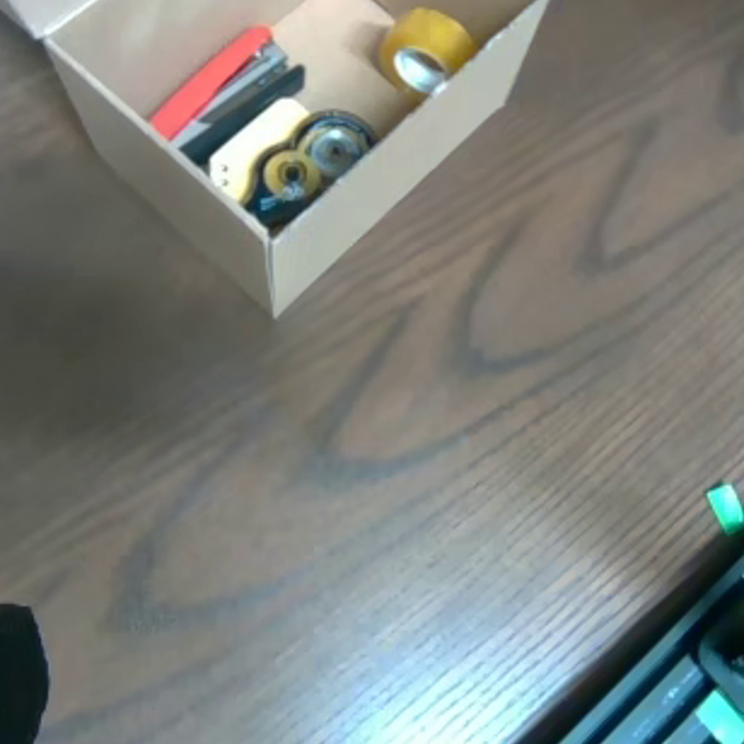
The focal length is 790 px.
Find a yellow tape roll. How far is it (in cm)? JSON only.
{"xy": [426, 47], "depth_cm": 41.2}
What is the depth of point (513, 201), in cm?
44.8
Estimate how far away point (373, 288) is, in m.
0.424
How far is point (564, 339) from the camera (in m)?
0.430
